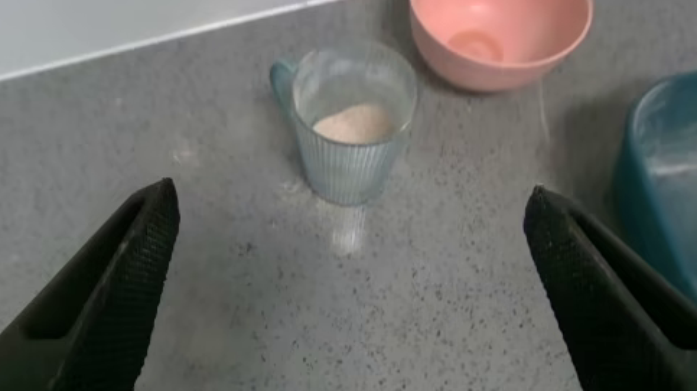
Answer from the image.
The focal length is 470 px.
Along the viewing direction, how far away is the spot at pixel (466,5)?
=> Approx. 445 mm.
What distance separates the spot at pixel (487,101) from the camera?
=> Approx. 440 mm.
The spot at pixel (305,209) or the spot at pixel (171,33): which one is nearer the camera?
=> The spot at pixel (305,209).
Tell me how far into the scene the spot at pixel (217,101) sits, measured from the camera.
=> Approx. 427 mm.
